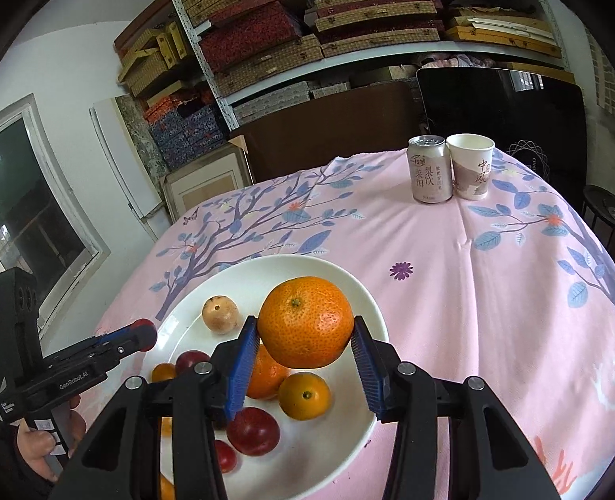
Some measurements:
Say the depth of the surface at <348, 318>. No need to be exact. 11 centimeters
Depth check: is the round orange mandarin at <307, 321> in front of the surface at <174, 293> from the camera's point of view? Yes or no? yes
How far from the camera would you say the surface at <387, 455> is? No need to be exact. 11 centimeters
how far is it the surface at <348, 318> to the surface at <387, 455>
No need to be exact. 11 centimeters
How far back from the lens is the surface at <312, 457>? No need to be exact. 12 centimeters
